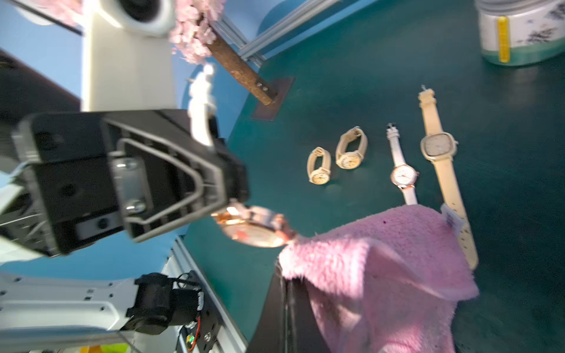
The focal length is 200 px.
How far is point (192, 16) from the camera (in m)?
0.409
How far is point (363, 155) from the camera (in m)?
0.323
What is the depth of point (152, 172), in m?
0.108
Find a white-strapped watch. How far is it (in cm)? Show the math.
Position in the image: (348, 159)
Edges: (344, 168), (359, 127)
Apparent size = √((359 - 344)² + (168 - 127)²) = 44 px
Real size ≈ 7.5 cm
Distance from the camera = focal length × real size / apparent size = 200 × 7.5 / 44 = 34.1 cm
